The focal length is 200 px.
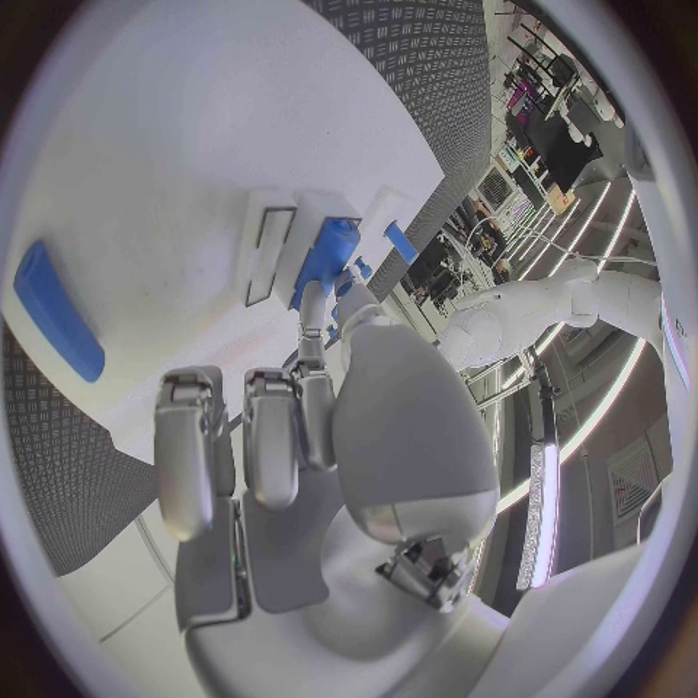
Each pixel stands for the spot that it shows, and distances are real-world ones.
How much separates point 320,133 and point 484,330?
0.340 metres

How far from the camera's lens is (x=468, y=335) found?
291 mm

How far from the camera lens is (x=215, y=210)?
2.50 inches

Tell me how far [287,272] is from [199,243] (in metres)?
0.059

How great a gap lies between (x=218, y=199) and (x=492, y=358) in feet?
1.293

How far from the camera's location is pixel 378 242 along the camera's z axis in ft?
0.749

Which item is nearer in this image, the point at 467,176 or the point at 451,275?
the point at 467,176

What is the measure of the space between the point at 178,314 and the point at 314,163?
9.6 centimetres

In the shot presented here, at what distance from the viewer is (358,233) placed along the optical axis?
0.118m

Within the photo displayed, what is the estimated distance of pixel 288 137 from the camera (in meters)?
0.062

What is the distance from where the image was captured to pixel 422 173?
171 millimetres

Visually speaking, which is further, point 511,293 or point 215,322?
point 511,293

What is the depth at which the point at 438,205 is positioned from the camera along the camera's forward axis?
1.037 feet

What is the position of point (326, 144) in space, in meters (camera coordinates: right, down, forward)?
(-0.008, -0.082, 0.078)

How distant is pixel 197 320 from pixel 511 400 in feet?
9.452

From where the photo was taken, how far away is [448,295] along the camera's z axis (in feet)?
5.693

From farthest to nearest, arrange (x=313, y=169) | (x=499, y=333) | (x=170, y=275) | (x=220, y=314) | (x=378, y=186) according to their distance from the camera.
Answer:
(x=499, y=333), (x=378, y=186), (x=220, y=314), (x=313, y=169), (x=170, y=275)

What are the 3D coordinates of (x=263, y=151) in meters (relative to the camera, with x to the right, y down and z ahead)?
(-0.032, -0.064, 0.060)

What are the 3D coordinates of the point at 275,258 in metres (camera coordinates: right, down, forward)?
(-0.037, -0.040, 0.100)

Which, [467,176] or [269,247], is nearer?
[269,247]

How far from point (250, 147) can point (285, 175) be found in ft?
0.077

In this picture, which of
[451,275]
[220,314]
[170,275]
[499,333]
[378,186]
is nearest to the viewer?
[170,275]

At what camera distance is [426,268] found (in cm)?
164.6
